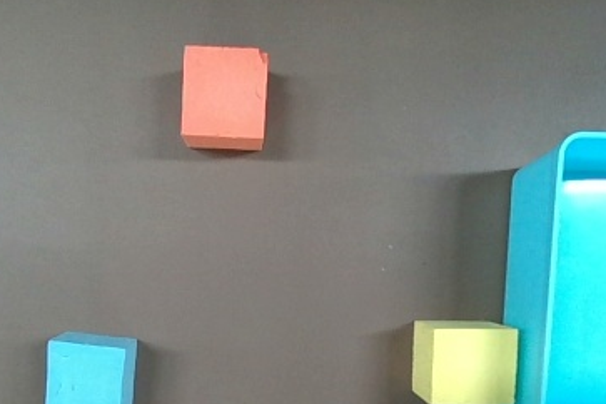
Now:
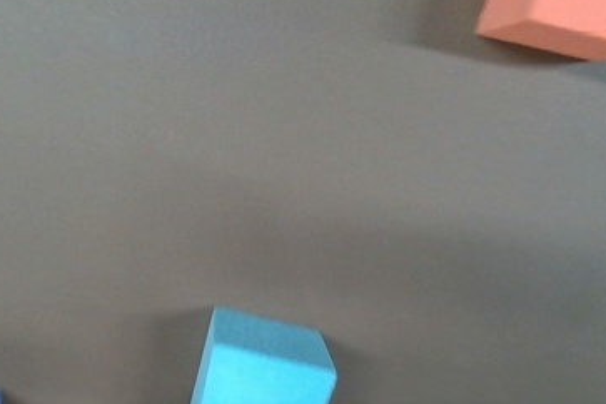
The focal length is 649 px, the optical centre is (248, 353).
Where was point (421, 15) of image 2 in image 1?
[155, 142]
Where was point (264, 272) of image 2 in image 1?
[95, 305]
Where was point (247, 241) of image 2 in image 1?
[81, 287]
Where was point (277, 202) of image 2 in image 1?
[95, 260]
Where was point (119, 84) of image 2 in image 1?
out of view
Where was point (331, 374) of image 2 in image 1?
[122, 350]
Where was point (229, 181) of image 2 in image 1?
[63, 252]
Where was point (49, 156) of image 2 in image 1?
out of view
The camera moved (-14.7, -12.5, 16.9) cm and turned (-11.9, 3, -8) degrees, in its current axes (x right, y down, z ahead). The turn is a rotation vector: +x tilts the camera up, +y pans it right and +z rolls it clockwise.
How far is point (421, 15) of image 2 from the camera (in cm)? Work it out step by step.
Match in image 1: (155, 142)
Lens distortion: small
Corrected for the turn = (155, 142) rotated by (11.9, -3, 8) degrees = (153, -38)
Parallax in x = 153 - 421 = -268 px
Pixels from centre = 153 - 248 = -95 px
Depth = (focal length × move right - pixels from centre × move ahead) / parallax = (649 × (-14.7) - (-95) × 16.9) / (-268) = (-9540.3 - (-1605.5)) / (-268) = -7934.8 / (-268) = 29.6 cm
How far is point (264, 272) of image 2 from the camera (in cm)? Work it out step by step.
Match in image 1: (95, 305)
Lens distortion: small
Corrected for the turn = (95, 305) rotated by (11.9, -3, 8) degrees = (70, 139)
Parallax in x = 70 - 264 = -194 px
Pixels from centre = 70 - 248 = -178 px
Depth = (focal length × move right - pixels from centre × move ahead) / parallax = (649 × (-14.7) - (-178) × 16.9) / (-194) = (-9540.3 - (-3008.2)) / (-194) = -6532.1 / (-194) = 33.7 cm
